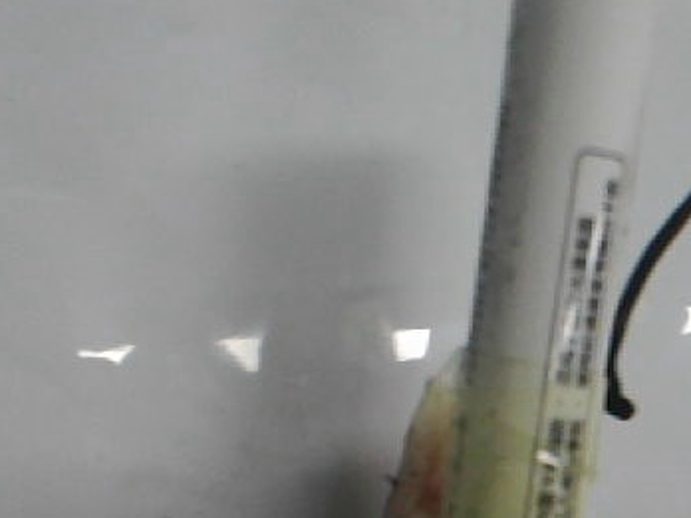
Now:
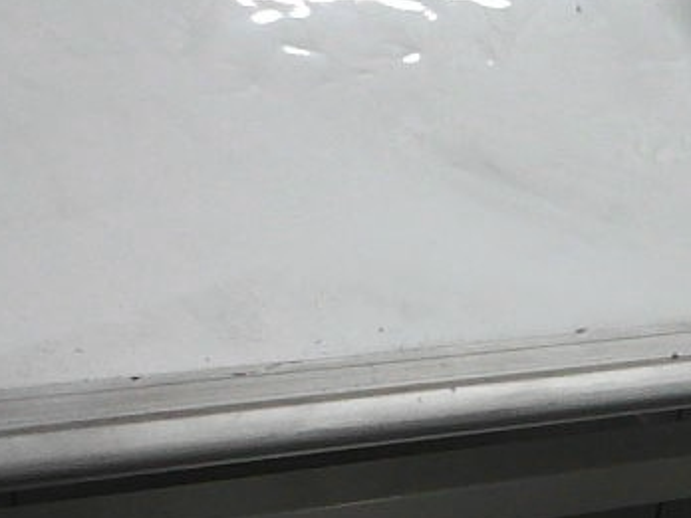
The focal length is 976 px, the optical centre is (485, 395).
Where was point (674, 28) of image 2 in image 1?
out of view
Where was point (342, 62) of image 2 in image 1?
out of view
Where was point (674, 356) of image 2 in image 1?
out of view
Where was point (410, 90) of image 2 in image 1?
out of view
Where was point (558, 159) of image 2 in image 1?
out of view
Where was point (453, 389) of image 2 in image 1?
out of view
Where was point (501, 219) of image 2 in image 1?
out of view
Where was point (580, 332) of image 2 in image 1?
out of view
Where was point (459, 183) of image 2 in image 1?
out of view
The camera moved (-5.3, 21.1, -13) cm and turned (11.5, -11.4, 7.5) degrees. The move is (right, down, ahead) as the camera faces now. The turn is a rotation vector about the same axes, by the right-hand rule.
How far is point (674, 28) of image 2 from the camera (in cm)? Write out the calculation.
Same point in image 1: out of view, so can't triangulate
Depth by eye: about 26.0 cm
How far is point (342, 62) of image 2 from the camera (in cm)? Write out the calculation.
Same point in image 1: out of view, so can't triangulate
Depth by eye: about 23.6 cm
